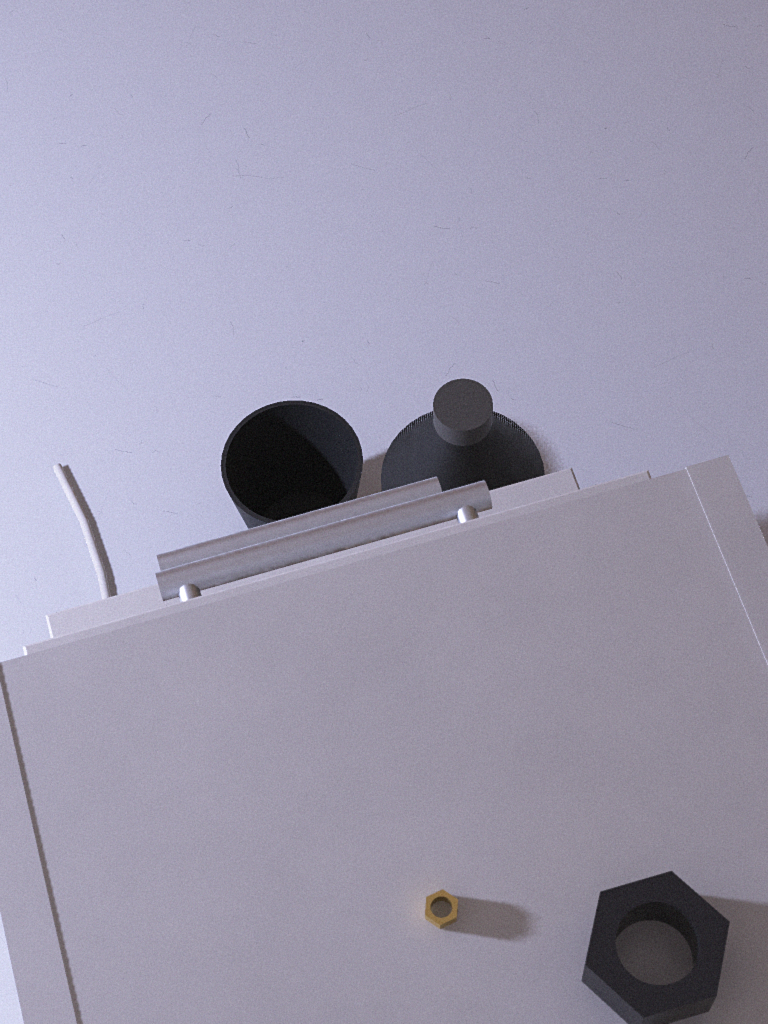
Query: Tell me if the nut at <441, 897> is farther away than the cup at <290, 462>. Yes or no?
Result: no
Query: Can you estimate how far the nut at <441, 897> is from the cup at <290, 462>?
Result: 0.71 meters
Query: So how far is the point at <369, 325> from the point at <122, 777>?
Result: 0.79 meters
Query: how far is the point at <496, 410> from the point at <293, 101> in real life
Result: 0.30 meters
